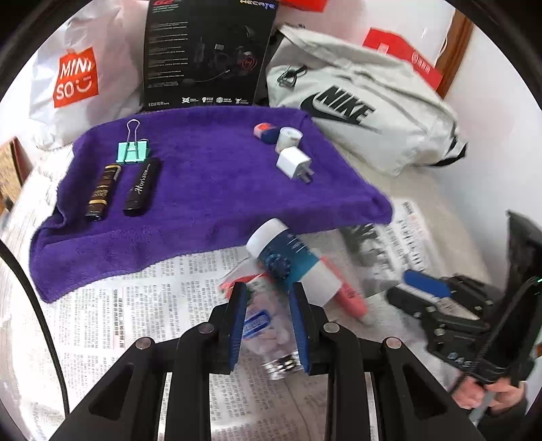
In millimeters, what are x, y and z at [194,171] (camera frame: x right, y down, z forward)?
(-82, -71, 215)

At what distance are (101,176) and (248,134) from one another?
21.0 cm

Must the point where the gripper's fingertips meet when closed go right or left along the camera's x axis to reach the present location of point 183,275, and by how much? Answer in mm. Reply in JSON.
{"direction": "left", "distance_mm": 68}

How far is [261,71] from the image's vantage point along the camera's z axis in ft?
0.948

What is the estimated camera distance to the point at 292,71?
11.33 inches

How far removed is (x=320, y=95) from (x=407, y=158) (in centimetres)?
18.3

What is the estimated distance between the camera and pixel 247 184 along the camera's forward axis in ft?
0.722

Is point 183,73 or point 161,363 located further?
point 183,73

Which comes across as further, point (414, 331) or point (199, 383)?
point (414, 331)

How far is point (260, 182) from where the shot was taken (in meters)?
0.226

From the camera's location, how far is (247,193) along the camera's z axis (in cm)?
21.2

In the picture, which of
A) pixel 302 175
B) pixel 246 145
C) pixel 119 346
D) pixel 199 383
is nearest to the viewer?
pixel 199 383

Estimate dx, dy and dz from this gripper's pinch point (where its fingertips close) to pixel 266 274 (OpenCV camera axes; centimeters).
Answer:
(-0.1, -0.7, 1.9)

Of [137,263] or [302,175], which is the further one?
[302,175]

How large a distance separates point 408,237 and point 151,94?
0.473m

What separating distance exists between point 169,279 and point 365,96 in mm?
368

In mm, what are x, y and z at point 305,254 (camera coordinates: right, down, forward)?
(27, 14, 150)

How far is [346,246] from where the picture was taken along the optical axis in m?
0.208

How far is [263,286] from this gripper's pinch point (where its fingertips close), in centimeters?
1.1

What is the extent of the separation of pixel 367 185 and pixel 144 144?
0.877ft

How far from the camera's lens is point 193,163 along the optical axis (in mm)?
223

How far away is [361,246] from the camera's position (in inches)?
8.40

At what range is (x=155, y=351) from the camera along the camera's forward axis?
6.2 cm

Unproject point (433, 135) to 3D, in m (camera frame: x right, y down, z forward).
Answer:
(0.275, -0.166, 0.232)

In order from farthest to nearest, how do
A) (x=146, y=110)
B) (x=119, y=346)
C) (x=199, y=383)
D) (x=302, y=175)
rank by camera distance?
1. (x=146, y=110)
2. (x=302, y=175)
3. (x=119, y=346)
4. (x=199, y=383)

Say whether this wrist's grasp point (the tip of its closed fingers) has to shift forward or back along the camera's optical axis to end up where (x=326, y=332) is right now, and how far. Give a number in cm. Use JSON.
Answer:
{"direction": "back", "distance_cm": 5.8}

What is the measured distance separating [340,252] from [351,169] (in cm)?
10.6
